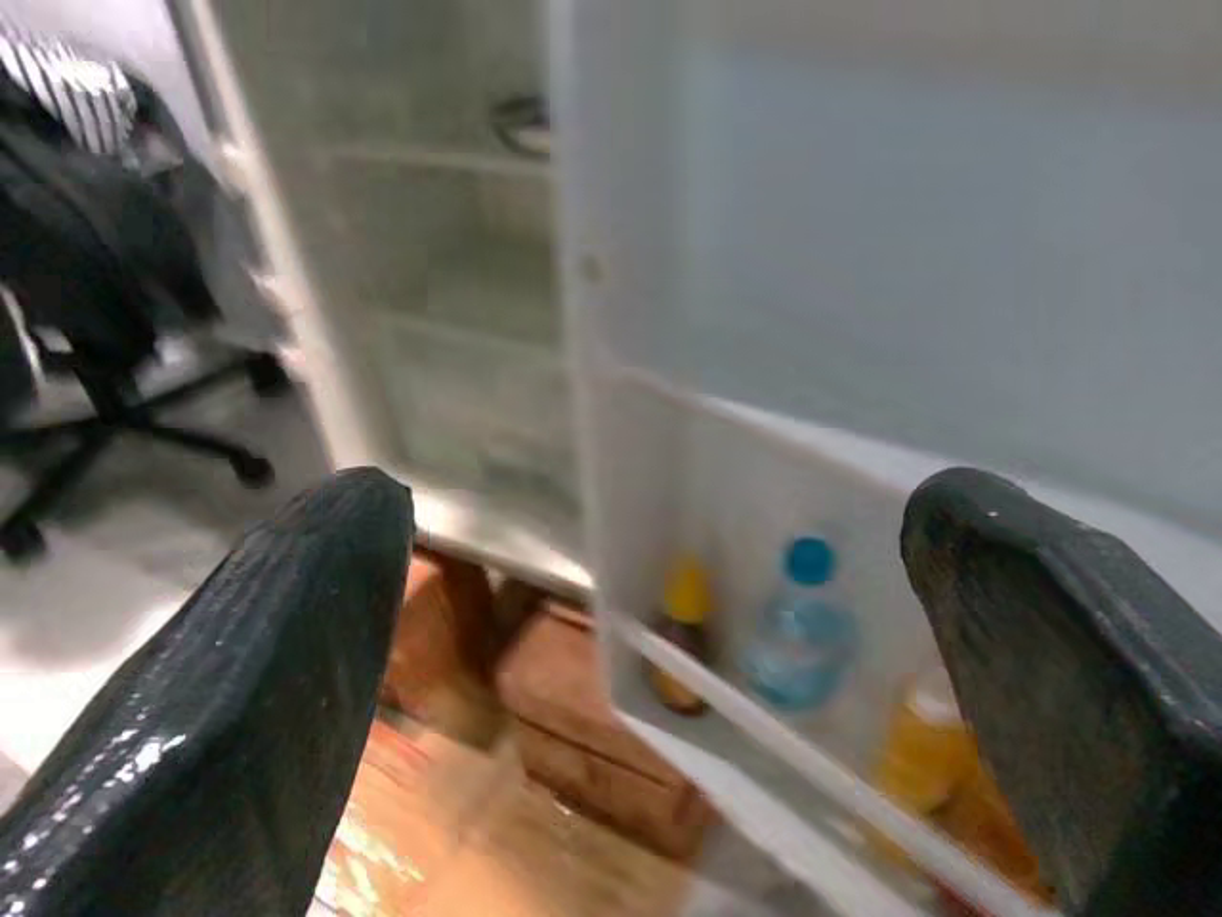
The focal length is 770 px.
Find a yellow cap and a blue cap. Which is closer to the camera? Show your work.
Yellow cap: at (690, 600), depth ≈ 55.9 cm
Blue cap: at (812, 558), depth ≈ 46.6 cm
Comparison: 46.6 < 55.9
Closer: blue cap
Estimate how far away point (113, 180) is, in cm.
105.1
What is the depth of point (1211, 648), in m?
0.061
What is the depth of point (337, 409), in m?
0.868
